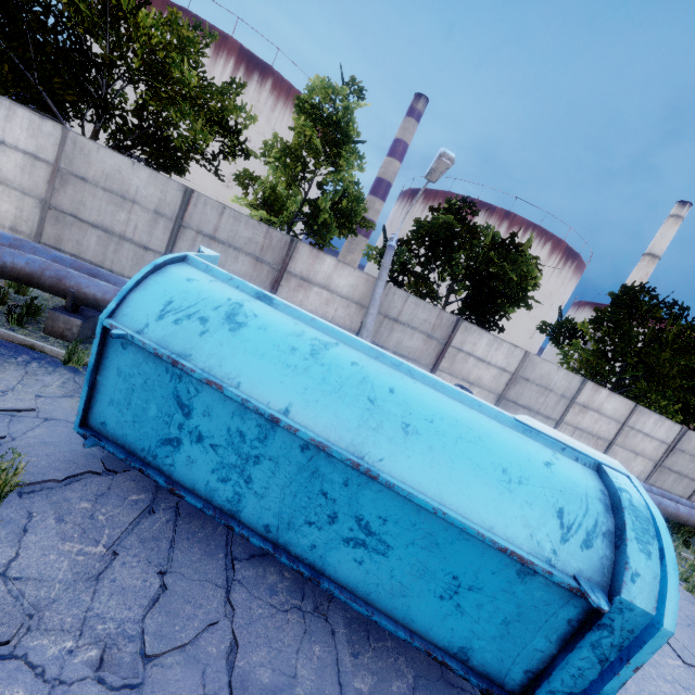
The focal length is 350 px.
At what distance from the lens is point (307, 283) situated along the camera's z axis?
402 inches

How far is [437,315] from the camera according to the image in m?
11.2

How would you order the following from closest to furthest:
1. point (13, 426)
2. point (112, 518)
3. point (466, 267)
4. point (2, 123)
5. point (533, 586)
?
point (533, 586), point (112, 518), point (13, 426), point (2, 123), point (466, 267)

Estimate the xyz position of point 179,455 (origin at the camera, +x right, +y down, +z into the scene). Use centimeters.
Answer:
(-176, 114, 365)

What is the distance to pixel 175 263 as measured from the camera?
168 inches

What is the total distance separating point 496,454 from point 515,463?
0.18 m

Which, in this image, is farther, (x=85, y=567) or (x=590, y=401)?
(x=590, y=401)

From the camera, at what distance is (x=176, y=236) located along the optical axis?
30.0ft

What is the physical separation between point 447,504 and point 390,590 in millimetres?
1079

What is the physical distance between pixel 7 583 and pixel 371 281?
931cm

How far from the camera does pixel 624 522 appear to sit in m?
2.96

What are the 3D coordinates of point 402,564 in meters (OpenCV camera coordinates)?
(0.50, 1.99, 3.20)

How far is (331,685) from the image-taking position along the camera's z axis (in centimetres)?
321

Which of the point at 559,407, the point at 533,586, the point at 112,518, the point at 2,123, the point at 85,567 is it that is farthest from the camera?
the point at 559,407

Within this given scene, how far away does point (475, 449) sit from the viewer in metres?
3.27

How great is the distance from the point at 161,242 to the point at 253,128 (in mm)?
67892

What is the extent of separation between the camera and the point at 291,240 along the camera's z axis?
9.65 meters

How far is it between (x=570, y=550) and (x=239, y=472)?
3.04 meters

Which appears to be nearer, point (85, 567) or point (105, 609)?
point (105, 609)

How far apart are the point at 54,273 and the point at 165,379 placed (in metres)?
4.91

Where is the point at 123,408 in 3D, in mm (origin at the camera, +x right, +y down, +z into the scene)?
(-2414, 660, 3740)

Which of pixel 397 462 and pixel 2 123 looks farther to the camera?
pixel 2 123

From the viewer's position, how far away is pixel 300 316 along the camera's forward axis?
4.18 meters
